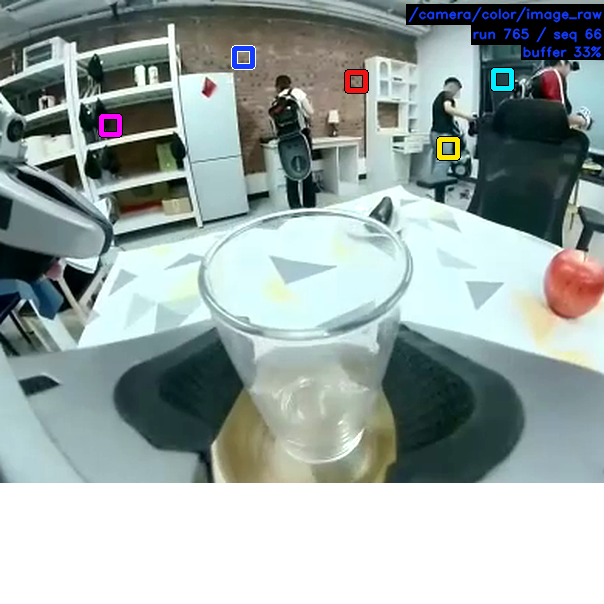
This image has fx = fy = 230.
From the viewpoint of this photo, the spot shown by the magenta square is 199 cm away.
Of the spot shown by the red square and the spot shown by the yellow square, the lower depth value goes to the spot shown by the yellow square.
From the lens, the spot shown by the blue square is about 234 cm away.
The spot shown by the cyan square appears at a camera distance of 221 cm.
